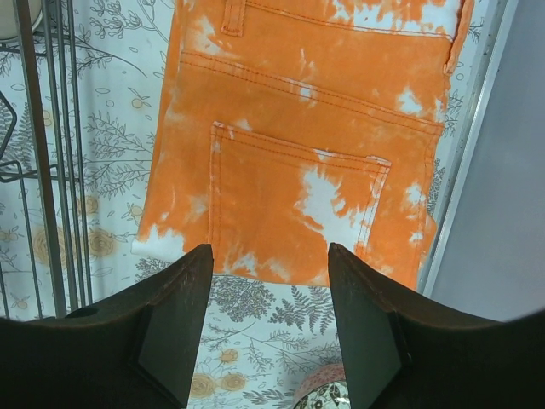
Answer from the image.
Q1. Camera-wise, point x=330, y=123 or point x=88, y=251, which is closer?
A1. Point x=330, y=123

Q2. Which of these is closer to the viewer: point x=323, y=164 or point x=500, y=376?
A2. Point x=500, y=376

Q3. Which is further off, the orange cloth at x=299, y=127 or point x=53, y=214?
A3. The orange cloth at x=299, y=127

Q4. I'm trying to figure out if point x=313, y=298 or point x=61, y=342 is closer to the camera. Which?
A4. Point x=61, y=342

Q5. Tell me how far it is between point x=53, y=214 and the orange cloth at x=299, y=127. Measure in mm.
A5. 178 mm

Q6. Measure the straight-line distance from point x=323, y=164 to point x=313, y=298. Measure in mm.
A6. 161 mm

